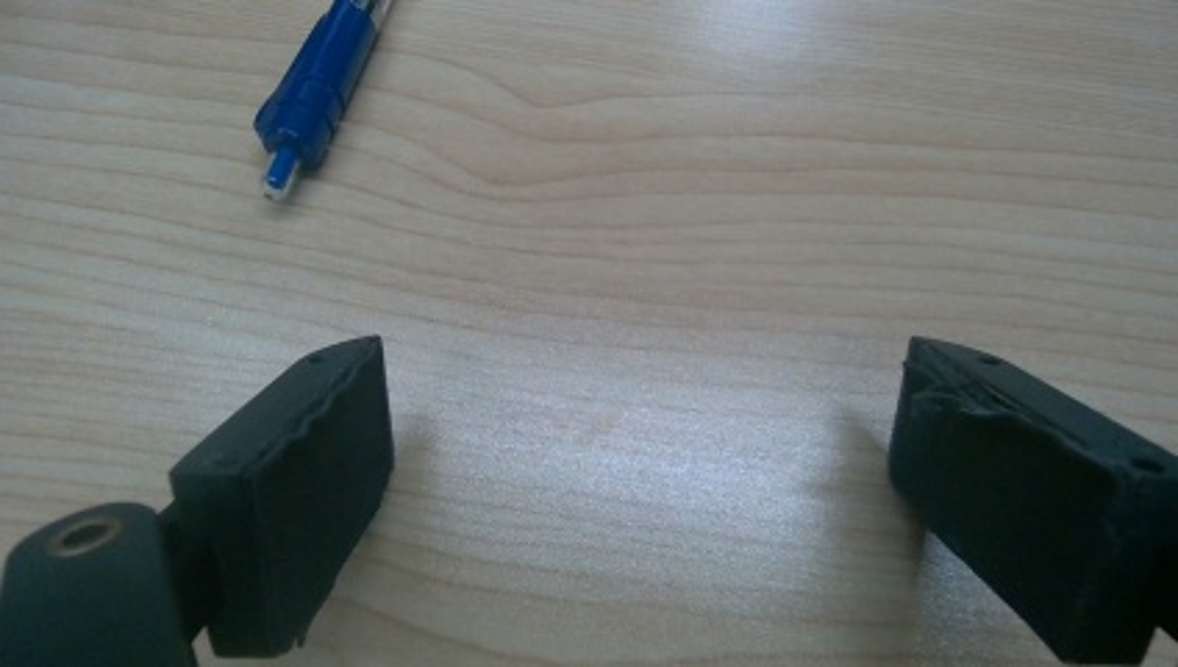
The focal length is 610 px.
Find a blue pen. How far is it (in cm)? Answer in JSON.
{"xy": [301, 115], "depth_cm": 12.8}
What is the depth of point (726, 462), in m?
0.103
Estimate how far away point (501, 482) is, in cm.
10.2
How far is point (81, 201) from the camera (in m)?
0.129
